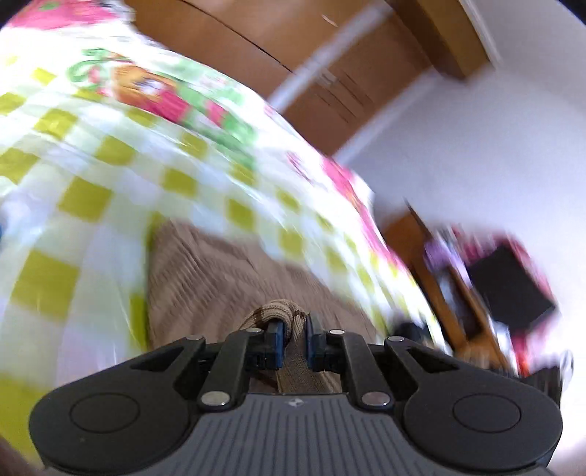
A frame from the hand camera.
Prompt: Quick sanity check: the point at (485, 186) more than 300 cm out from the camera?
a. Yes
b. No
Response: b.

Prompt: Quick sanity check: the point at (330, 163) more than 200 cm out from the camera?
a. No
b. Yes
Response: a.

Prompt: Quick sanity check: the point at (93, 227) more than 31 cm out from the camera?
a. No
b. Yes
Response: a.

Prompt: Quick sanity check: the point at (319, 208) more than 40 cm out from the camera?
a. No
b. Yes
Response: b.

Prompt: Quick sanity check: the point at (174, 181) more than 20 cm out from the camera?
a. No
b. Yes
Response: b.

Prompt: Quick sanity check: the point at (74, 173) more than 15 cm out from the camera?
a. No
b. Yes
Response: b.

